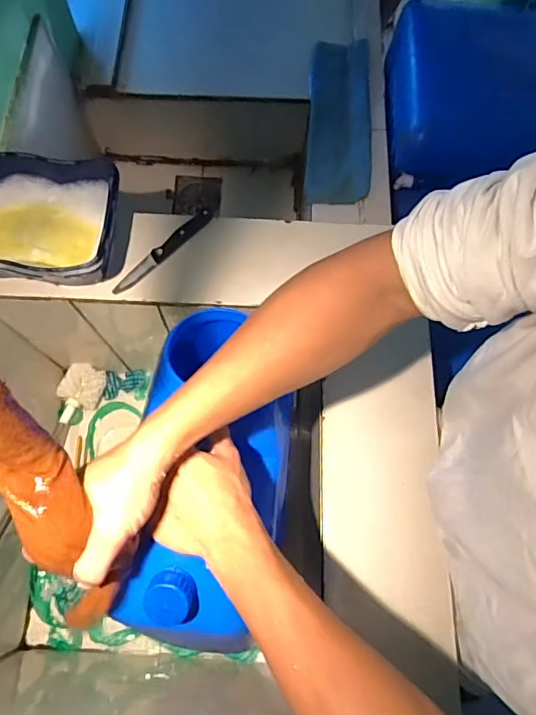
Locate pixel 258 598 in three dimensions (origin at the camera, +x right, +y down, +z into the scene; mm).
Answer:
(-7, 170, 360)

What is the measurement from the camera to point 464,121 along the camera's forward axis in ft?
2.959

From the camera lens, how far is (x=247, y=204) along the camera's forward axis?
1192 millimetres

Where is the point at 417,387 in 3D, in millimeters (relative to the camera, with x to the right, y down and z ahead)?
(187, 38, 636)

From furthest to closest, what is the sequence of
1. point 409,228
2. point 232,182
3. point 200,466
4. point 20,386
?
point 232,182
point 20,386
point 200,466
point 409,228

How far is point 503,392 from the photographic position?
1.329 feet

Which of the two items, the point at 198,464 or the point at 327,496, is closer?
the point at 198,464

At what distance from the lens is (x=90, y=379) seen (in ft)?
3.149

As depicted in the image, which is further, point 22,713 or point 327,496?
point 22,713

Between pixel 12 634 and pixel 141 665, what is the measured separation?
232 mm

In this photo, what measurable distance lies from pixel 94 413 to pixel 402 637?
0.659 meters

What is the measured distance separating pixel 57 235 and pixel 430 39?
0.723 metres

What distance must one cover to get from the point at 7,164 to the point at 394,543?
67.7 centimetres

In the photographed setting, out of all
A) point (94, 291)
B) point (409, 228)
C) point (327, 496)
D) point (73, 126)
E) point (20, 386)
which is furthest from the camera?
point (73, 126)

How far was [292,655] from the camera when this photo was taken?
336mm

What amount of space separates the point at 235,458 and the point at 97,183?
42.8 centimetres

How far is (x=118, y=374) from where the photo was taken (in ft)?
3.274

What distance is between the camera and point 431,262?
0.332 meters

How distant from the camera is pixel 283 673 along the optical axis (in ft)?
1.096

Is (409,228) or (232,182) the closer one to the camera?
(409,228)

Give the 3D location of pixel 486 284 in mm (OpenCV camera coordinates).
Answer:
(135, -45, 313)

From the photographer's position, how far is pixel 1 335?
89.0 cm

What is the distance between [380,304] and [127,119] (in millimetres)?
905
